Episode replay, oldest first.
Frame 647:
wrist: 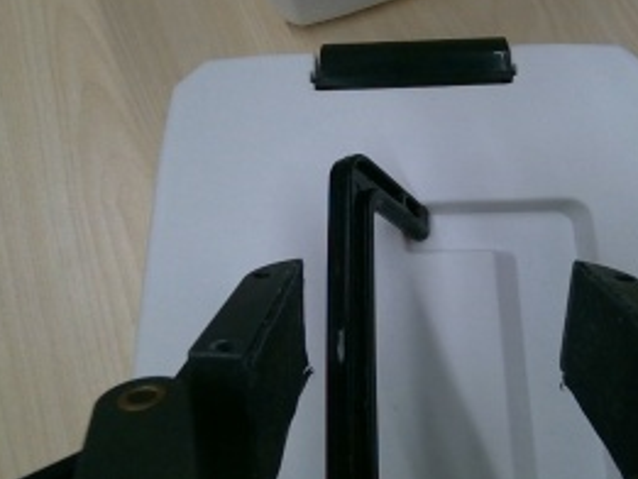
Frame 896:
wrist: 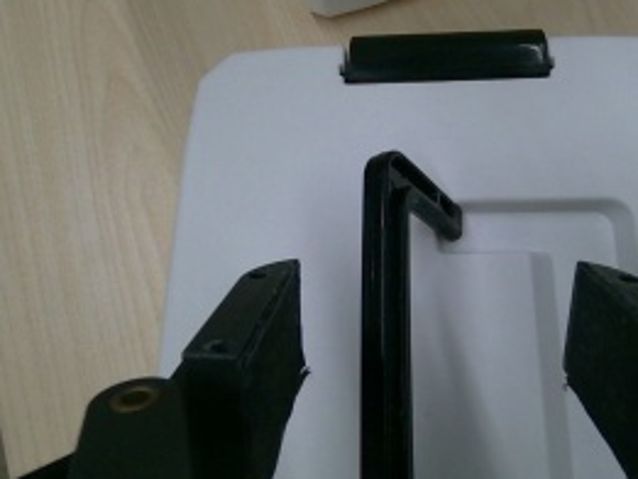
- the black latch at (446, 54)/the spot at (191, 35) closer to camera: the black latch at (446, 54)
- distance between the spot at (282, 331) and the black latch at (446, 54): 12.7 cm
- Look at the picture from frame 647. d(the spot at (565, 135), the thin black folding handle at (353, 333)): 12.1 cm
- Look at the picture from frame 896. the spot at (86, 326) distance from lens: 20.1 cm
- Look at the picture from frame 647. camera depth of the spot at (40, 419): 19.4 cm
